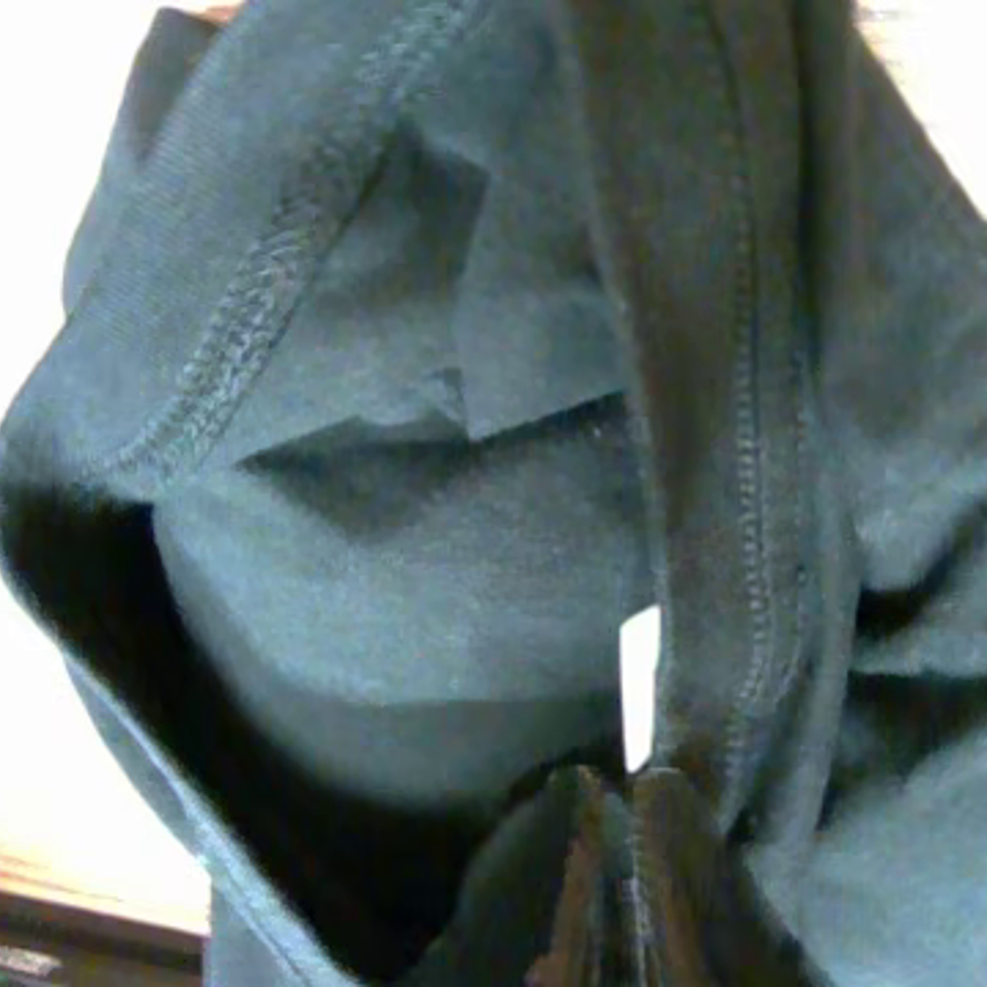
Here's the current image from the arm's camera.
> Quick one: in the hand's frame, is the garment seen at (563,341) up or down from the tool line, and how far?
1.6 inches up
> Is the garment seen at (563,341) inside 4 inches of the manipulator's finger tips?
Yes
